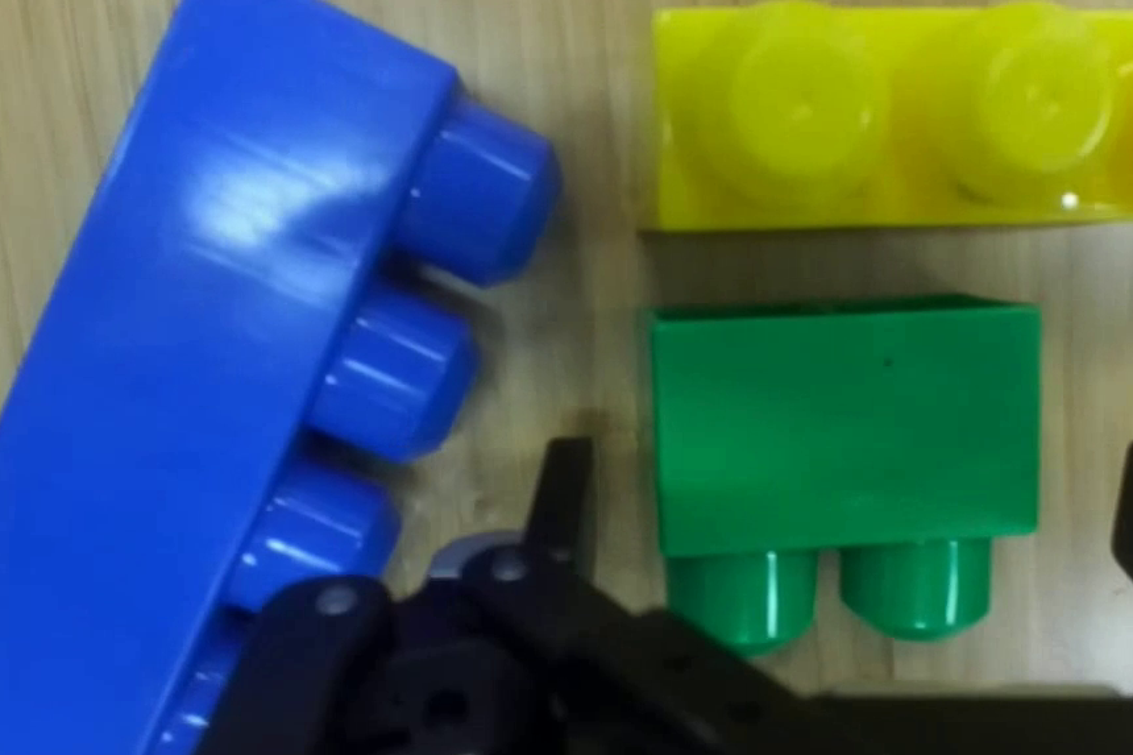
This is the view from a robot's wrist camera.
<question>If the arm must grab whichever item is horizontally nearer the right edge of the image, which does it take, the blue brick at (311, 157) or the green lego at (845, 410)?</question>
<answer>the green lego</answer>
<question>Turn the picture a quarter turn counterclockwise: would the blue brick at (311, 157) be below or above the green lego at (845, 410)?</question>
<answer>below</answer>
